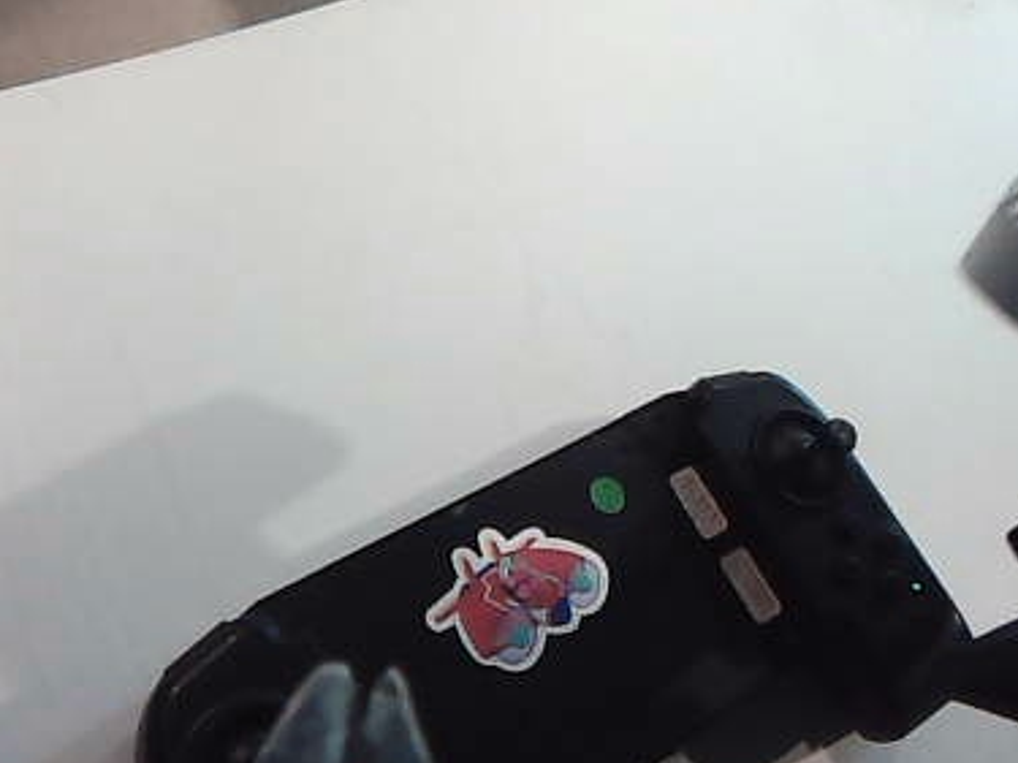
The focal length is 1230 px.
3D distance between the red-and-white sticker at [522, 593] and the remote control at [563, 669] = 21 mm
